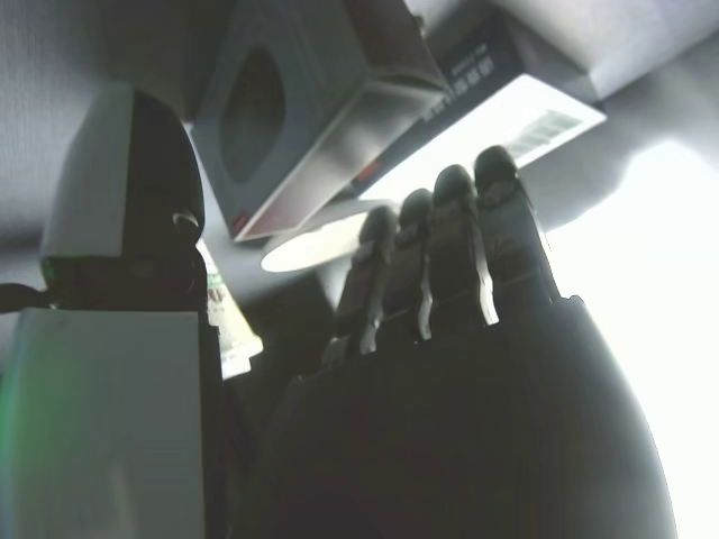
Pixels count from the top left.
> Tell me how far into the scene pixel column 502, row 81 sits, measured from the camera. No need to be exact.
20 cm
